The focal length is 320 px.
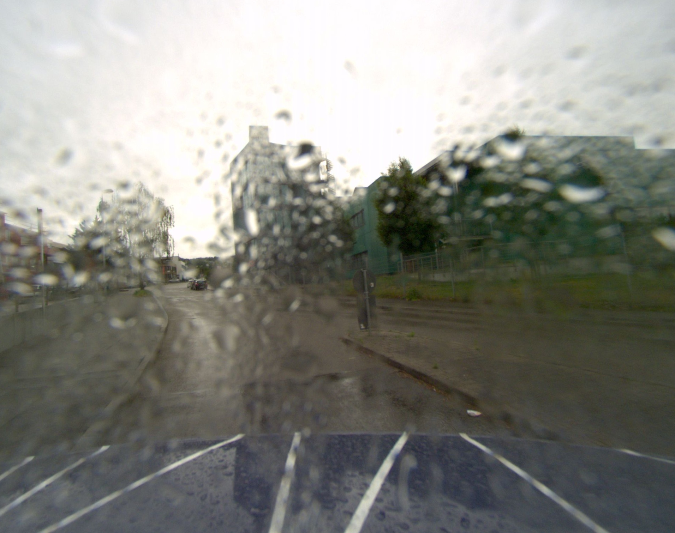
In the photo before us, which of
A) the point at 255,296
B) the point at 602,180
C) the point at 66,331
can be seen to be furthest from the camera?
the point at 255,296

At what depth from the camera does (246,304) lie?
60.6 ft

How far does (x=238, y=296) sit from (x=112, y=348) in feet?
67.6

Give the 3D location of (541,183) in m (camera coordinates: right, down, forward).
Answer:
(7.47, -3.10, 13.14)

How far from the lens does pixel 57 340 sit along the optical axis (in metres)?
7.23

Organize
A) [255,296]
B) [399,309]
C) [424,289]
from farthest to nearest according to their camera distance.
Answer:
[255,296], [424,289], [399,309]

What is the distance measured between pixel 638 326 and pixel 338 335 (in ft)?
23.6

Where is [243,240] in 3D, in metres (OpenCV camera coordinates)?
(-15.62, -4.14, 50.53)

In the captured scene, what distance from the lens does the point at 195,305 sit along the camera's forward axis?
726 inches

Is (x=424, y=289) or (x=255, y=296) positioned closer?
(x=424, y=289)

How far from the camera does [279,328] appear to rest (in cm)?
948

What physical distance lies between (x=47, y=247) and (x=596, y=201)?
56.3 meters

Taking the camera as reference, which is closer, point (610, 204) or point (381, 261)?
point (610, 204)

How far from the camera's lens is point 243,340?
26.0ft

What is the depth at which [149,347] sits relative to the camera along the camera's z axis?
243 inches

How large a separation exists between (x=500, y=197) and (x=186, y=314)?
14.5 metres

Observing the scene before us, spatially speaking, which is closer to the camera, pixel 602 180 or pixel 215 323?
pixel 215 323

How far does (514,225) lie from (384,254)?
1422cm

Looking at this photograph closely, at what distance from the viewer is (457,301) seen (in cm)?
1369

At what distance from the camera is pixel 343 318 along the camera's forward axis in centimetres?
1135

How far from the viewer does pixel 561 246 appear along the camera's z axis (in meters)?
18.4

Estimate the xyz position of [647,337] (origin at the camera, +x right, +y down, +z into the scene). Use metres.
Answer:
(6.62, 1.55, 7.87)

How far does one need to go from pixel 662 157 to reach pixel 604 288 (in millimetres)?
12835
